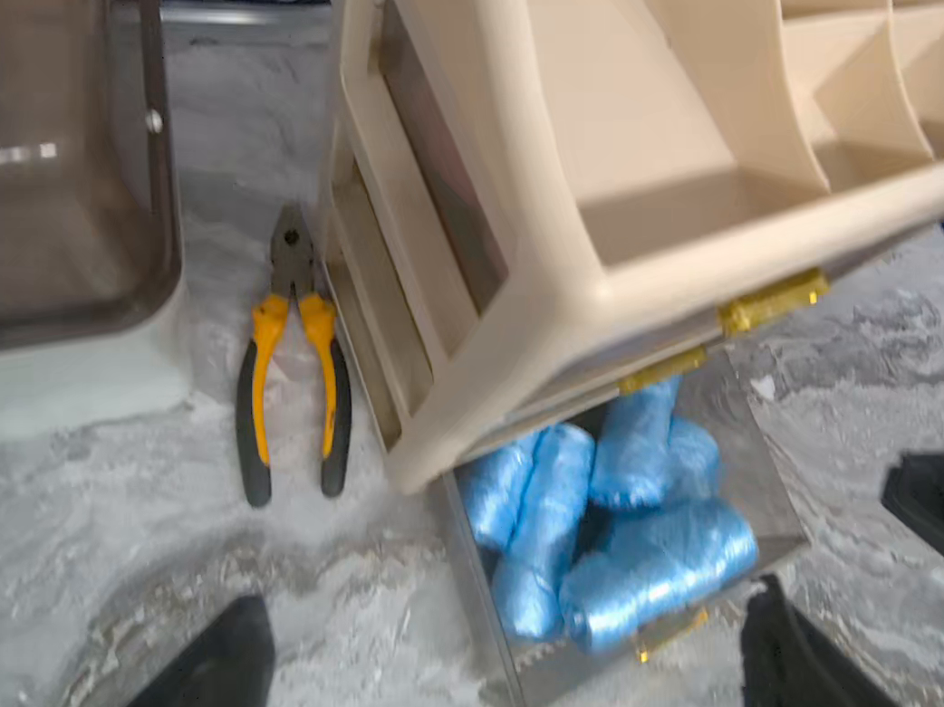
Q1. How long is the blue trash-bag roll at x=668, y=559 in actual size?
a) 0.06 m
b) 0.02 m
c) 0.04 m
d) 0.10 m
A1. d

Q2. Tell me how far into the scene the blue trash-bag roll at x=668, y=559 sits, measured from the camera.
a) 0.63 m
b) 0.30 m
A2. b

